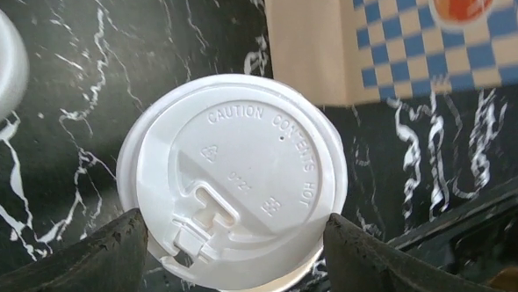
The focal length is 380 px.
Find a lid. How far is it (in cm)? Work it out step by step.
Position in the image: (230, 173)
Edge pixels: (183, 278), (277, 83)
Apparent size = √((277 − 183)² + (278 − 83)²) = 216 px
Real size ≈ 8.2 cm
Distance from the camera = focal length × real size ÷ apparent size = 380 × 8.2 ÷ 216 = 14.4 cm
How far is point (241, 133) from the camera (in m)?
0.140
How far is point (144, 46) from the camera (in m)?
0.276
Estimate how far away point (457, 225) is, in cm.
43.8
